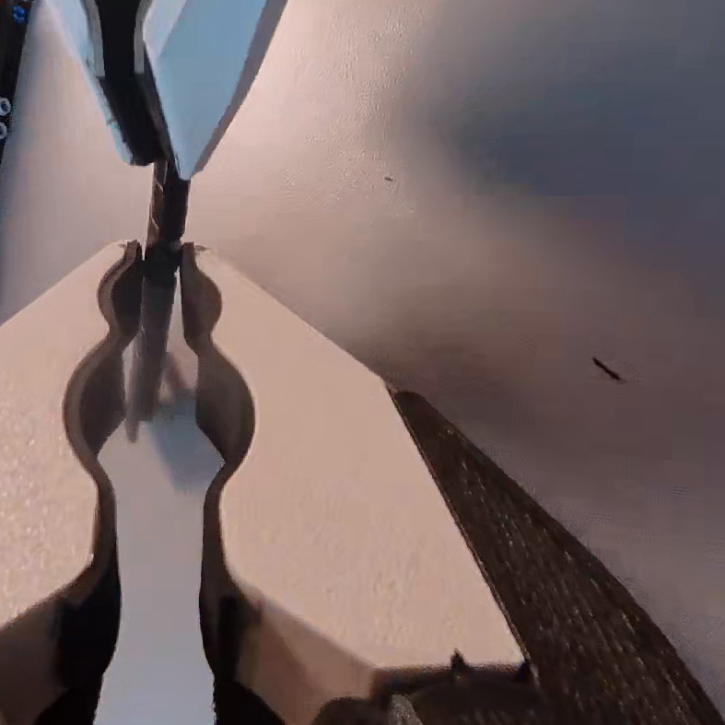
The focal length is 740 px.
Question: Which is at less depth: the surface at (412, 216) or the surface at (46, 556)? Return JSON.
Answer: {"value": "surface at (46, 556)"}

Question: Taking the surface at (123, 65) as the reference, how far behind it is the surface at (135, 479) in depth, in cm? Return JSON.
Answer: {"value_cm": 6.4}

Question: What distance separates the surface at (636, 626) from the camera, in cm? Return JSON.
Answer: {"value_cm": 7.8}

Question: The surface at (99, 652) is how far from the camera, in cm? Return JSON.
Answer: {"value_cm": 7.3}

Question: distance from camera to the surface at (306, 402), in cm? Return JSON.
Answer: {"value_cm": 9.6}

